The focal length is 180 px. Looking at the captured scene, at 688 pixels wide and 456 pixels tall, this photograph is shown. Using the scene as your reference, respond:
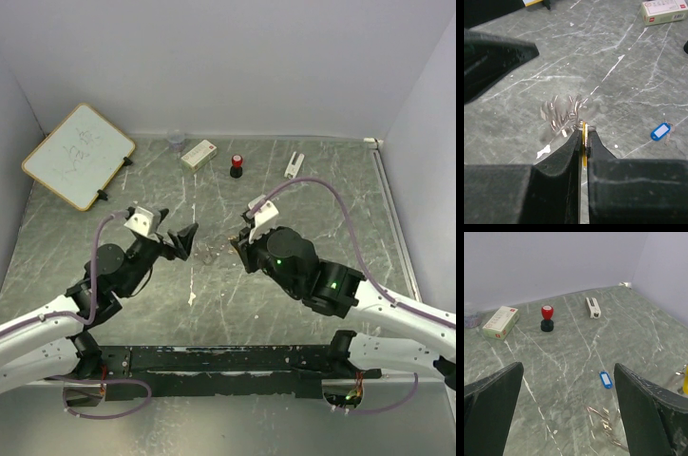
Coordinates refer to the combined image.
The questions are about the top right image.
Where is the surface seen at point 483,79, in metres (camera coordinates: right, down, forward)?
(-0.076, -0.027, 0.159)

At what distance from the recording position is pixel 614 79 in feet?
1.435

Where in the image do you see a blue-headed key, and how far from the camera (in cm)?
(660, 132), 37.3 cm

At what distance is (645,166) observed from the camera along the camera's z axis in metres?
0.039

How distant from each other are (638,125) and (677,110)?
0.319ft

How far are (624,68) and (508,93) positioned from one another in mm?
288

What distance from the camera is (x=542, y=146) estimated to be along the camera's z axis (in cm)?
39.7

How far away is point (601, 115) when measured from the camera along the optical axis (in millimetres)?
408

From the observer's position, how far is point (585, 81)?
44.5cm

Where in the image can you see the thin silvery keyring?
(580, 125)

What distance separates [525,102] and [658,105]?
307 millimetres

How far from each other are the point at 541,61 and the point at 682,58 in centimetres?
36.0

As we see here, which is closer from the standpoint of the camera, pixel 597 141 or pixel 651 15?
pixel 597 141

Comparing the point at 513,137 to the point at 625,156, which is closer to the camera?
the point at 625,156

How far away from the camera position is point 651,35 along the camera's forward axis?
47.4 cm

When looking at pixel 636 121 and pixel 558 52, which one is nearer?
pixel 636 121

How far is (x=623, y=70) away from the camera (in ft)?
1.456

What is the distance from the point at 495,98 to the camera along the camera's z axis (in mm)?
456

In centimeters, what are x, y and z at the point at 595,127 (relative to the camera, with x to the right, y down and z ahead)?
(4.4, 3.3, 39.9)
